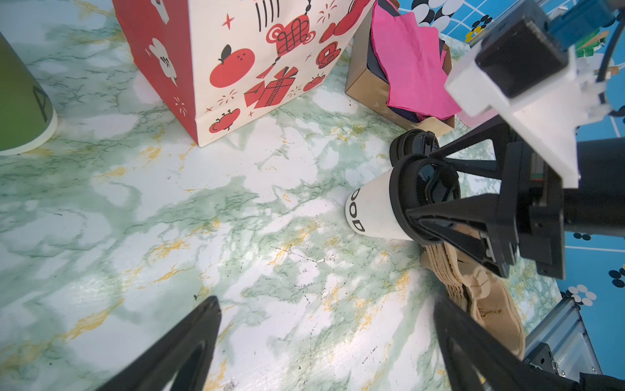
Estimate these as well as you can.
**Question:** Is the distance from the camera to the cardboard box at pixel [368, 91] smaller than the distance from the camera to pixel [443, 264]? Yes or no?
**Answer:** No.

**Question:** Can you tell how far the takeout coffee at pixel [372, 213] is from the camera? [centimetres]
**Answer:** About 24.8 centimetres.

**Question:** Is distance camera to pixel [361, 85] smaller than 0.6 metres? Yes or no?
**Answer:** Yes.

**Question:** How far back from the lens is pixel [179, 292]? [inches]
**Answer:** About 8.1 inches.

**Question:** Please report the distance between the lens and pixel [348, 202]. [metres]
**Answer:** About 0.301 metres.

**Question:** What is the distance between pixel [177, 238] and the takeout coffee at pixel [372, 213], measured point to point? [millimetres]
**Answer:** About 203 millimetres.

